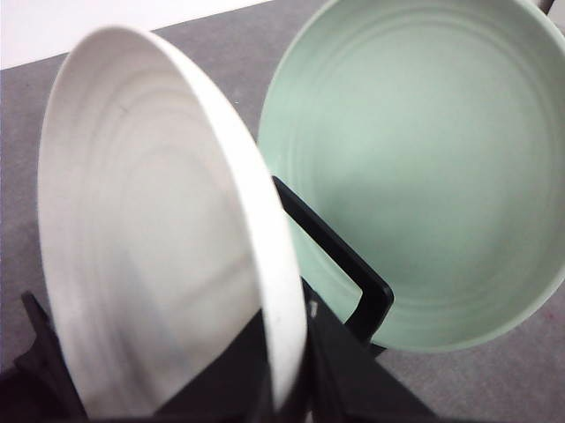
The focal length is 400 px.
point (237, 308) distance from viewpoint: 16 centimeters
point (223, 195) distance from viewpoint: 15 centimeters
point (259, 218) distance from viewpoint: 9 centimeters
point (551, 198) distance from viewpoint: 18 centimeters
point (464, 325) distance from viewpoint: 21 centimeters
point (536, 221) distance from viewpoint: 19 centimeters
